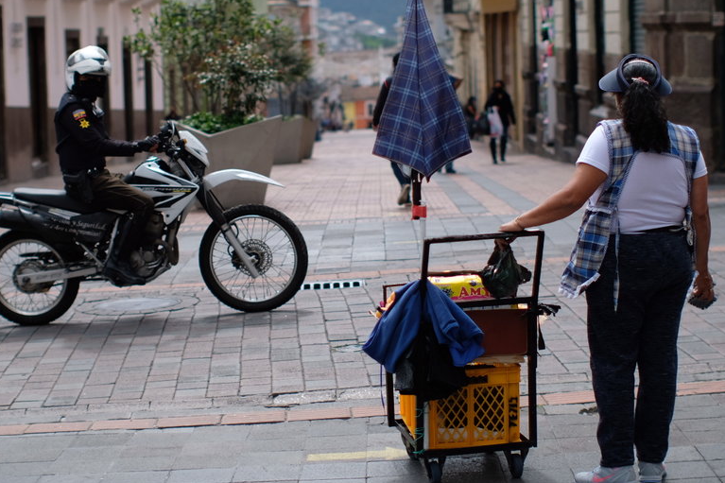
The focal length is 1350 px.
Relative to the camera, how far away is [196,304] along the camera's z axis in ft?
30.9

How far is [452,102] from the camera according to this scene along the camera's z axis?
6.14 metres

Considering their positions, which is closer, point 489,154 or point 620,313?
point 620,313

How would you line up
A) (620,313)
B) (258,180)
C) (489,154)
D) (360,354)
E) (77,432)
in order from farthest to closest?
(489,154) > (258,180) > (360,354) > (77,432) > (620,313)

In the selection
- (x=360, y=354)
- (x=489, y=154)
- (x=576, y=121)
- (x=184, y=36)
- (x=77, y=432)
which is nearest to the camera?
(x=77, y=432)

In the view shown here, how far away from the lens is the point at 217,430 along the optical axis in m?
6.29

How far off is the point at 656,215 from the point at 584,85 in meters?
18.1

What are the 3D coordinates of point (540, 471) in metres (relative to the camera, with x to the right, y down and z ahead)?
(0.71, 0.92, 5.48)

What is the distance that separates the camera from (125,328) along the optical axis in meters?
8.69

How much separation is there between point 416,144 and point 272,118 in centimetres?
1002

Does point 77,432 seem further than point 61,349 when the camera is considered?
No

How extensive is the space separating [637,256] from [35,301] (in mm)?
5083

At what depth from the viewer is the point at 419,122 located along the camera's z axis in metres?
6.15

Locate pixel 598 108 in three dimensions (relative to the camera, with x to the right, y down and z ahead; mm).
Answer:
(3720, -2099, 21222)

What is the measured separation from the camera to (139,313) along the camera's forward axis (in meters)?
9.16

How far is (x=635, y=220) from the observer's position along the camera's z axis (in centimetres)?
508

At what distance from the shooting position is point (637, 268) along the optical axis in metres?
5.06

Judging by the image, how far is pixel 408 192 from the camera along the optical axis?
15.0m

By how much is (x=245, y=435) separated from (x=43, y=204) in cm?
330

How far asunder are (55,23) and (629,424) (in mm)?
24779

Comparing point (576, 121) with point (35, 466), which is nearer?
point (35, 466)

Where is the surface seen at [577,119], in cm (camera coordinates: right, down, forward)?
(389, -221, 2441)

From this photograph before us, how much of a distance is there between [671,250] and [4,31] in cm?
2104
